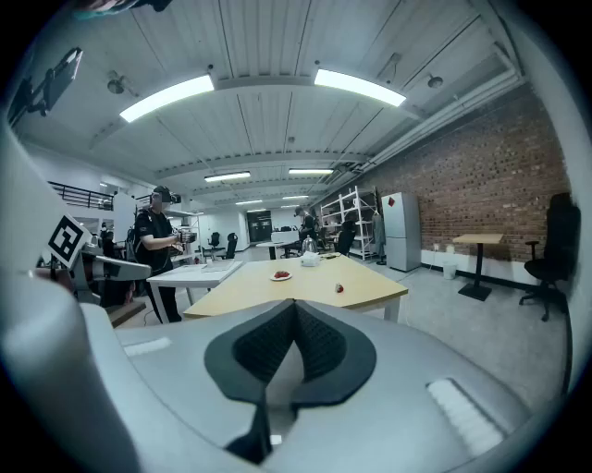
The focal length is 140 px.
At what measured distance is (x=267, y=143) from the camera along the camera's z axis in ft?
8.458

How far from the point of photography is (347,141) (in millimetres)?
2712

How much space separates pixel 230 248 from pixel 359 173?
3944 millimetres

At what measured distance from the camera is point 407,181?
2.442m

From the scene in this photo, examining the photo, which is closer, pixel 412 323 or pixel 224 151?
pixel 412 323

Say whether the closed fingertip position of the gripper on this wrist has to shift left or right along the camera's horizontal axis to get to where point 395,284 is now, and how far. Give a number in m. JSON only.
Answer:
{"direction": "right", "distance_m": 0.477}

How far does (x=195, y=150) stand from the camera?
2.232 meters

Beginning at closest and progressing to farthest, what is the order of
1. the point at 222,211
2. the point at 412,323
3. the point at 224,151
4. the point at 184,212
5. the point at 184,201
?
1. the point at 412,323
2. the point at 224,151
3. the point at 184,212
4. the point at 184,201
5. the point at 222,211

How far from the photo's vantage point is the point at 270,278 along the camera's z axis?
2.826 ft

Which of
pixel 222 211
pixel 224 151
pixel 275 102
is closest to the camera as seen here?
pixel 275 102

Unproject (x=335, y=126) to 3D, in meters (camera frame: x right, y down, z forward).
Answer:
(0.709, -1.954, 2.181)

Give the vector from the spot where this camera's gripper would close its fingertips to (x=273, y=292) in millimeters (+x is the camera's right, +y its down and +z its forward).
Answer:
(-116, 264, 579)

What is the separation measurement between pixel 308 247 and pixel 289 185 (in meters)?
3.867

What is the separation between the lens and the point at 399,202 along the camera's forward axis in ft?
7.232

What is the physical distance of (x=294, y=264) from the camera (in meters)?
1.181

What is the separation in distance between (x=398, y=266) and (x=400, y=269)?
0.215 ft

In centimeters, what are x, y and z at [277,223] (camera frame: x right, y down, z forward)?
(-75.6, -33.0, 549.3)

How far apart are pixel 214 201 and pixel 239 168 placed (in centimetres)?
224.2

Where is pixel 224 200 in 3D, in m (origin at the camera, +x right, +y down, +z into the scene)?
(-2.786, -1.170, 4.944)

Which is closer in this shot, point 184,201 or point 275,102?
point 275,102

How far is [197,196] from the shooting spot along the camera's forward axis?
442.3cm

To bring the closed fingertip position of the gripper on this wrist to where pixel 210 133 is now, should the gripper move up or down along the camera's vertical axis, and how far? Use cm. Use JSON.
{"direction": "up", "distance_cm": 177.2}

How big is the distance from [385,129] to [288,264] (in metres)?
3.165

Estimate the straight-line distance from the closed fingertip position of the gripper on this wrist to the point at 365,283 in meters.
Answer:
0.682

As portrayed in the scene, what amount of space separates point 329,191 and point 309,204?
0.912 meters

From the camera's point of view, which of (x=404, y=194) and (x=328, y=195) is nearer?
(x=404, y=194)

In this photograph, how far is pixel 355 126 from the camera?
2.156 m
